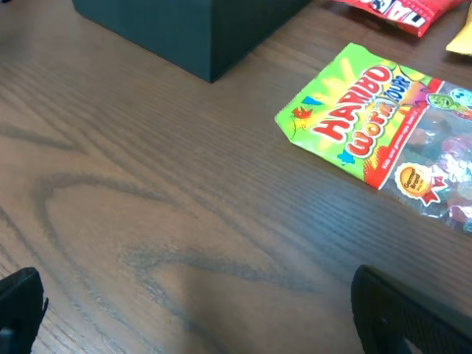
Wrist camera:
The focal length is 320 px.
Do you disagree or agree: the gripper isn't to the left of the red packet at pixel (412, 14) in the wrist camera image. Disagree
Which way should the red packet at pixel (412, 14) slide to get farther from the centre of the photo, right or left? Right
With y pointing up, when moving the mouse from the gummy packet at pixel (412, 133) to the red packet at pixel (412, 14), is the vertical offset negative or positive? Positive
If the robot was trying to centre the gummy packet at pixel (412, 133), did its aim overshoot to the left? Yes
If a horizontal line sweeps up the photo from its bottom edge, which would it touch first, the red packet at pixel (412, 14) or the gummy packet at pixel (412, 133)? The gummy packet
